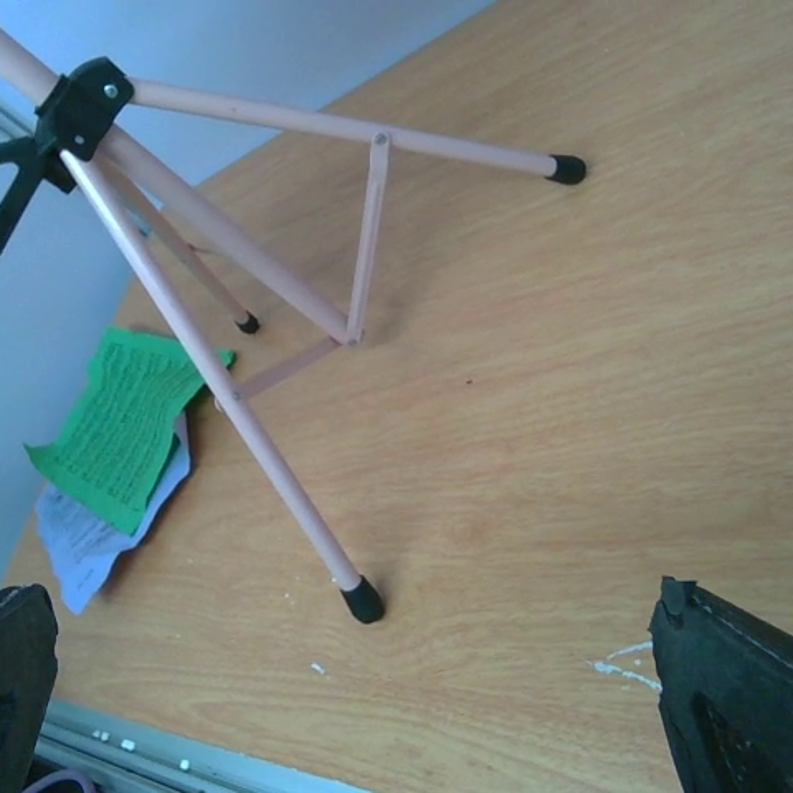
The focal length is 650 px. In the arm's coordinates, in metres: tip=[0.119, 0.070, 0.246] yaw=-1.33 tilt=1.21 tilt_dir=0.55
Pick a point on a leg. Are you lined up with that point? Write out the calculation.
Leg: at (360, 595)
Where the gripper would land if lowered straight down: (753, 784)
Gap right in the image ≈ -0.171 m
Gap up in the image ≈ 0.106 m
Image right, in the arm's axes = (cos(yaw), sin(yaw)) = (cos(-1.33), sin(-1.33)) = (0.238, -0.971)
Image up, in the arm's axes = (-sin(yaw), cos(yaw)) = (0.971, 0.238)
Move = gap right * image right + gap up * image up = -0.171 * (0.238, -0.971) + 0.106 * (0.971, 0.238) = (0.062, 0.191) m
New position = tip + move = (0.119, 0.070) + (0.062, 0.191) = (0.181, 0.261) m
Length of the move = sqrt(0.062^2 + 0.191^2) = 0.201 m
Lined up (within 0.02 m)? 0.201 >= 0.02, so no
